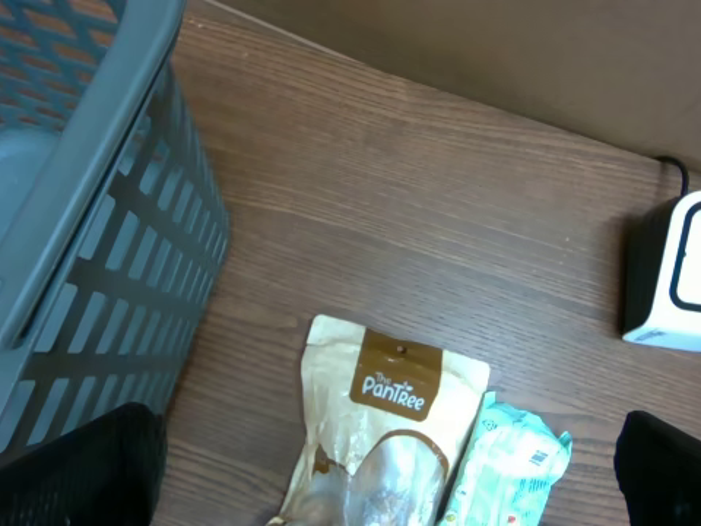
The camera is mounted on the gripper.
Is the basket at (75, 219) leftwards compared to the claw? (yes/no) yes
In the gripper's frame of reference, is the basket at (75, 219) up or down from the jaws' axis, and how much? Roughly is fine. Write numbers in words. twenty-four millimetres up
